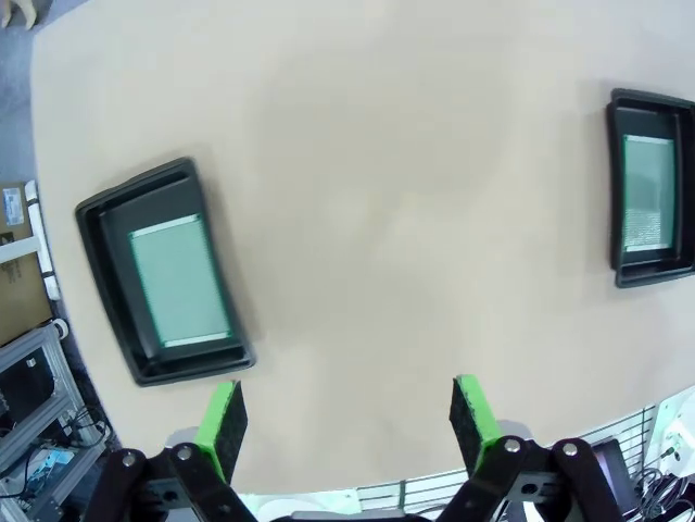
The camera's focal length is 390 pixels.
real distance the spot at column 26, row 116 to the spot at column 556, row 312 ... 1.827 metres
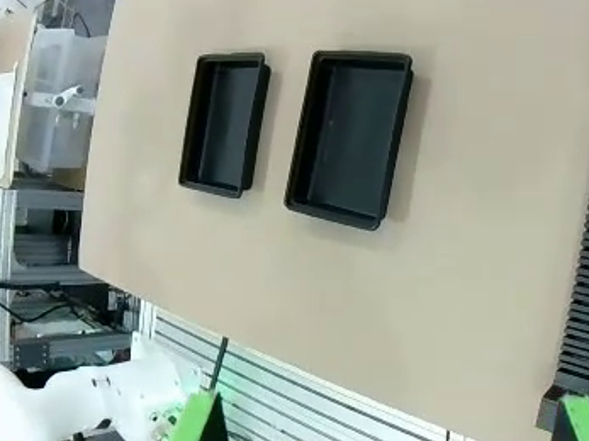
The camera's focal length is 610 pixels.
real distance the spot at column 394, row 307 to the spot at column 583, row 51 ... 0.331 metres
